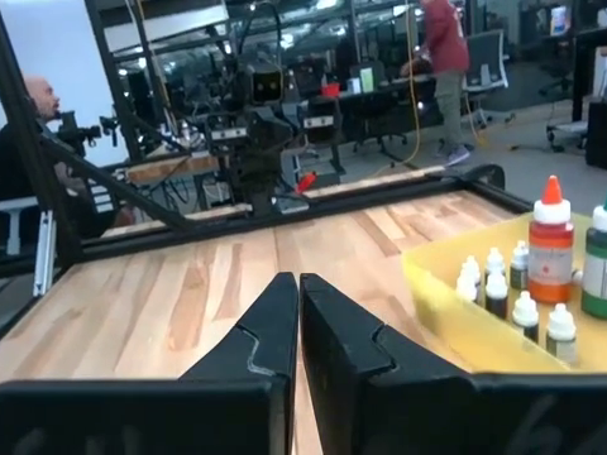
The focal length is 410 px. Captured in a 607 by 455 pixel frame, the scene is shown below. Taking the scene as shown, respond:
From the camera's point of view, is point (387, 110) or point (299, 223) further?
point (387, 110)

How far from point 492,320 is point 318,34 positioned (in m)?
4.340

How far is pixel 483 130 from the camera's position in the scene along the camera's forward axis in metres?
5.104

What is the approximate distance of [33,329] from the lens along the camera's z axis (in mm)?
512

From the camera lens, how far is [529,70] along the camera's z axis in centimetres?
466.8

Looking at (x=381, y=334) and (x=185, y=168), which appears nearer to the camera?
(x=381, y=334)

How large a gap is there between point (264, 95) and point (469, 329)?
384 mm

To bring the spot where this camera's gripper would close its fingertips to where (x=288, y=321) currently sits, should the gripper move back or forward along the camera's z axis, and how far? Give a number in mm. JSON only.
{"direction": "back", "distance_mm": 31}

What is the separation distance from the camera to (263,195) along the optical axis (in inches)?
28.91

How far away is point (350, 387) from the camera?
6.9cm

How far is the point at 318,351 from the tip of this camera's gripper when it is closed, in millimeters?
23

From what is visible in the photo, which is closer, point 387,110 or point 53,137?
point 53,137

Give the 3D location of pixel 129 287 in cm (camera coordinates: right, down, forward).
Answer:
(-25.9, 8.9, 59.3)

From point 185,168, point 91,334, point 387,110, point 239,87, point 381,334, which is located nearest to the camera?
point 381,334

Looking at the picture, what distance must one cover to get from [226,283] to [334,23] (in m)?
4.205

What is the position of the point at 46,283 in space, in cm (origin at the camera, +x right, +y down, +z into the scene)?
(-41.8, 9.2, 63.1)

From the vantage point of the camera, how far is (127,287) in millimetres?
594

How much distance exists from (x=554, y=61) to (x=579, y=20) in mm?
793

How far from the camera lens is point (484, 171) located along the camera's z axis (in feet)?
2.483

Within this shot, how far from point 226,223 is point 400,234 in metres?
0.305

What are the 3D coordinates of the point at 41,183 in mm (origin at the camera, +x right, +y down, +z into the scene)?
(-448, -75, 661)

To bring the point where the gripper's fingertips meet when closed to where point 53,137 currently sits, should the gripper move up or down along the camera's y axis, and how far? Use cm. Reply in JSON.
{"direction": "up", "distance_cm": 17.3}

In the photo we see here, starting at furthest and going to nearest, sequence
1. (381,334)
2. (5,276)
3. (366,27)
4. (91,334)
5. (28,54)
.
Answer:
(366,27) → (28,54) → (5,276) → (91,334) → (381,334)

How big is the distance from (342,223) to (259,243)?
14.3 centimetres

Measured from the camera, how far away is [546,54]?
457.9cm

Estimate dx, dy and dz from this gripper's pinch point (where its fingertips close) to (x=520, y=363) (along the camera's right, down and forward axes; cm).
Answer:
(14.4, 7.3, 17.8)

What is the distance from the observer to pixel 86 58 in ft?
9.653
